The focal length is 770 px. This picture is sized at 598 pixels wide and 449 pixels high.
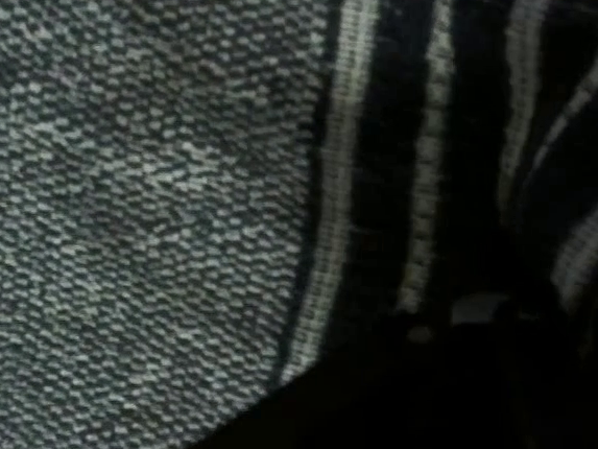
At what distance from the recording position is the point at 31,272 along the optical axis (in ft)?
0.66

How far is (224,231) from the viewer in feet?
0.61

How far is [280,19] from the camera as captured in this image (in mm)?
169

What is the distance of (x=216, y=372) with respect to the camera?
0.20 m

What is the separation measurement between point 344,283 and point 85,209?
0.06 meters

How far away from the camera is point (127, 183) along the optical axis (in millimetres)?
188

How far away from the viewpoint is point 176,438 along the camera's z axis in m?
0.20

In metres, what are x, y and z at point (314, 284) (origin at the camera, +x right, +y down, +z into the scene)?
(0.004, 0.014, 0.184)

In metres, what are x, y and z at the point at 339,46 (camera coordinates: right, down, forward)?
(0.009, -0.039, 0.166)

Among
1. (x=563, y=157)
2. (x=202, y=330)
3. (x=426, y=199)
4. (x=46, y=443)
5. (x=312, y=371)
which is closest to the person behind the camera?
(x=312, y=371)

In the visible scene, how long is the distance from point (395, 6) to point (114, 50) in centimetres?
6.5

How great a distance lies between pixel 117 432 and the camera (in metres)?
0.21

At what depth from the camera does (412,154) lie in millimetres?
167

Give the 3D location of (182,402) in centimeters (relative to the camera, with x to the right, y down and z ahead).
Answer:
(-2.9, 4.5, 20.1)

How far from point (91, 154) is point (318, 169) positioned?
0.177 feet

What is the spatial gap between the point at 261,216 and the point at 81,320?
0.178 feet

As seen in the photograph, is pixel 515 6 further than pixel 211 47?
No

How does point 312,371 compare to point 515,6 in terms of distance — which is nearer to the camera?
point 312,371

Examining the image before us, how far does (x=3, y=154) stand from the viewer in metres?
0.19

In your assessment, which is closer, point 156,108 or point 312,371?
point 312,371

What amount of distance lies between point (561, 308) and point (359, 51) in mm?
71

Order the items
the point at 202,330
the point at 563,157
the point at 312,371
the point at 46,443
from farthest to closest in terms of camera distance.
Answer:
the point at 46,443 > the point at 202,330 > the point at 563,157 > the point at 312,371

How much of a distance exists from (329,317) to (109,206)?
0.06 metres
